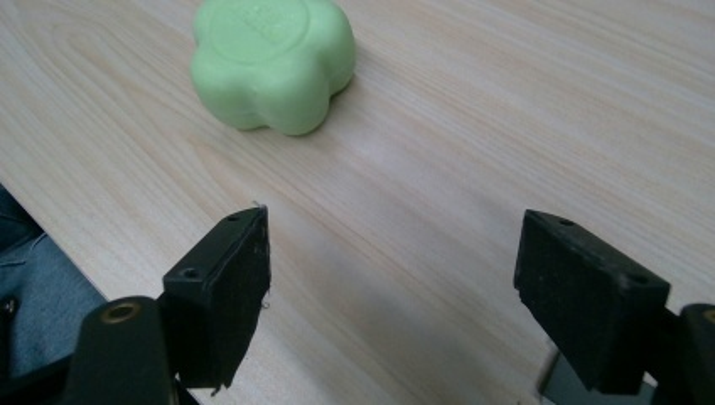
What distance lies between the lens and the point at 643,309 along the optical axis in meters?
0.064

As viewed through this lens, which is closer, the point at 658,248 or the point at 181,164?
the point at 658,248

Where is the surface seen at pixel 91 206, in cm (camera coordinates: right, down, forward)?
(-11.4, 0.2, 15.7)

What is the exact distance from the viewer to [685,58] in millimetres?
155

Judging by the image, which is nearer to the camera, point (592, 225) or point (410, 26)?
point (592, 225)

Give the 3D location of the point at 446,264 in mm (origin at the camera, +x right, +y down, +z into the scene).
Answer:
(33, 23, 134)

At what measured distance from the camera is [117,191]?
6.22 inches

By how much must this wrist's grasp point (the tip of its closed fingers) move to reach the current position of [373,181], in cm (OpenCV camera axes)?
(-0.2, -1.5, 3.6)

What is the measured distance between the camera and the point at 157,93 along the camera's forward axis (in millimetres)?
176

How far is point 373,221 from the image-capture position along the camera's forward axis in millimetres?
143

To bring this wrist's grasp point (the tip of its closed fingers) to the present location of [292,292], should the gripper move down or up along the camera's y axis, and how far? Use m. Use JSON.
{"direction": "down", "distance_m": 0.027}

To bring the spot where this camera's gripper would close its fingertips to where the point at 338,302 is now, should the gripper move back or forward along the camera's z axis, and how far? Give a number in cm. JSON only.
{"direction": "forward", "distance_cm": 2.1}

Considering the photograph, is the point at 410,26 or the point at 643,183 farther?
the point at 410,26

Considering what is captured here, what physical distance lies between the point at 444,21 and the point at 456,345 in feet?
0.476

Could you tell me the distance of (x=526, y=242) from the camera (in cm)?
9.2

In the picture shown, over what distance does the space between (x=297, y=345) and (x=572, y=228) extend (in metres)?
0.095

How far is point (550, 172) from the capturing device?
0.143 metres

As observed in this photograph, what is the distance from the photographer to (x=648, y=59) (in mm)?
157

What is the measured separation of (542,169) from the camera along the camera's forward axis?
14.4cm

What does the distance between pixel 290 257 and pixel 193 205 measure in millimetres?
49

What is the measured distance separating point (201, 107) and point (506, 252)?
0.146 metres

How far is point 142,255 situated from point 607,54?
21.5 cm

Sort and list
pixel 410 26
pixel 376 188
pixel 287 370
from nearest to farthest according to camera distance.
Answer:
pixel 287 370, pixel 376 188, pixel 410 26

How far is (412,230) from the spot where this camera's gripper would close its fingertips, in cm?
3.1

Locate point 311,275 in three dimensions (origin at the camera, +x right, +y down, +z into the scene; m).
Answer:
(-0.017, 0.028, 0.137)

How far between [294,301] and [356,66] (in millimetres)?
108

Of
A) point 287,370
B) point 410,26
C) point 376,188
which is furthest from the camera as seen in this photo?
point 410,26
